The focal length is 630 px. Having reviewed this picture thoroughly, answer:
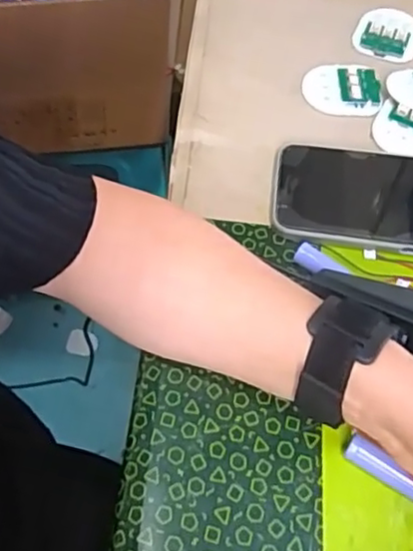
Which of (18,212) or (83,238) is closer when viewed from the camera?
(18,212)

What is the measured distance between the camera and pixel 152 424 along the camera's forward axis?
1.176 feet

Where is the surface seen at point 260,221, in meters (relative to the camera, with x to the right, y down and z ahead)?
(0.036, -0.037, 0.421)

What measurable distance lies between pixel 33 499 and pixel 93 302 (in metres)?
0.202

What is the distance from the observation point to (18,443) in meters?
0.528

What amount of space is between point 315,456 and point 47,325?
0.892 metres

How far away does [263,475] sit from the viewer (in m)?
0.350

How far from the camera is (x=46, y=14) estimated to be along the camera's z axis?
0.567 metres

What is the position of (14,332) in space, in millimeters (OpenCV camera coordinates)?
(-354, 104, 1164)

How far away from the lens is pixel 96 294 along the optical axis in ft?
1.183

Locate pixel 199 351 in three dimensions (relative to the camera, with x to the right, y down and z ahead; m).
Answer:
(-0.004, 0.040, 0.344)

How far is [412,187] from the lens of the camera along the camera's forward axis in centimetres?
42.8

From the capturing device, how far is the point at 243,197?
42.9cm

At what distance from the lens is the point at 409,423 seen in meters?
0.291

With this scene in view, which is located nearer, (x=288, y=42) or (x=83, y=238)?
(x=83, y=238)

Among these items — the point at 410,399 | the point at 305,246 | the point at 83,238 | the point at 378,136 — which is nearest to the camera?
the point at 410,399

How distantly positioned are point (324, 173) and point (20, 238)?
8.42 inches

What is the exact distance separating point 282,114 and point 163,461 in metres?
0.261

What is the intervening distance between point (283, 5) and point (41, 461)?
0.431 meters

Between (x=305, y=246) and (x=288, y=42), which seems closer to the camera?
(x=305, y=246)

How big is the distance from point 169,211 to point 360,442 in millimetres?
161

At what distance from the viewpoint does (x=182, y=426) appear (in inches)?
14.08

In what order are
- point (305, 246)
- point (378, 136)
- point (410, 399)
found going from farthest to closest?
point (378, 136), point (305, 246), point (410, 399)
